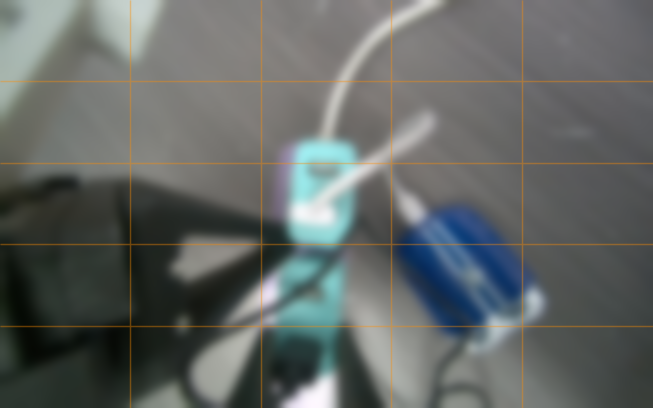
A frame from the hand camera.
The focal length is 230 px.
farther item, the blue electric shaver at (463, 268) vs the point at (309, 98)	The point at (309, 98).
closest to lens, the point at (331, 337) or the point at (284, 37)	The point at (331, 337).
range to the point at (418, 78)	15.8 centimetres.
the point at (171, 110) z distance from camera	19.0 centimetres.
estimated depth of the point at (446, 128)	15.4 centimetres.
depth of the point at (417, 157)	15.6 centimetres.
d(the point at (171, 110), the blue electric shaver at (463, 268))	23.3 centimetres.
